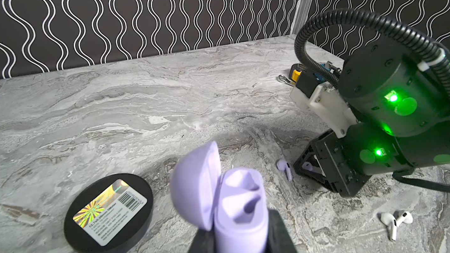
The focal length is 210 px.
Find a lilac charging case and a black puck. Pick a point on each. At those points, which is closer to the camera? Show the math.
Lilac charging case: pixel (222, 200), depth ≈ 7.9 cm
Black puck: pixel (109, 215), depth ≈ 22.4 cm
Depths: 7.9 < 22.4
Answer: lilac charging case
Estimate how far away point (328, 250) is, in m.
0.253
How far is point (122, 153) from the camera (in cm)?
31.0
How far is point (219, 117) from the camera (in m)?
0.407
